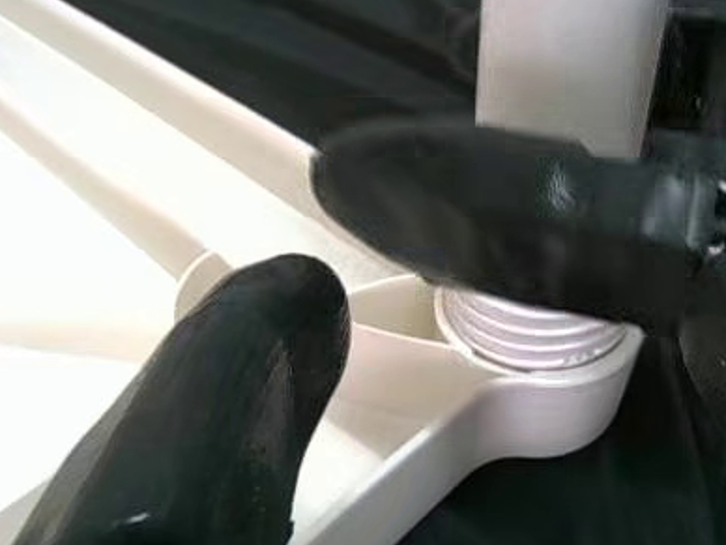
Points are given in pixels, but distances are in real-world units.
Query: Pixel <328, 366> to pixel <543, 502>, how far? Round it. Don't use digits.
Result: eleven centimetres
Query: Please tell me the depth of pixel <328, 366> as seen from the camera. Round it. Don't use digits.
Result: nine centimetres
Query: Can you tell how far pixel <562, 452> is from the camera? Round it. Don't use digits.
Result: eighteen centimetres
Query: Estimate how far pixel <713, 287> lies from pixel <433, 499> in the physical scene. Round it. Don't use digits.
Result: eleven centimetres
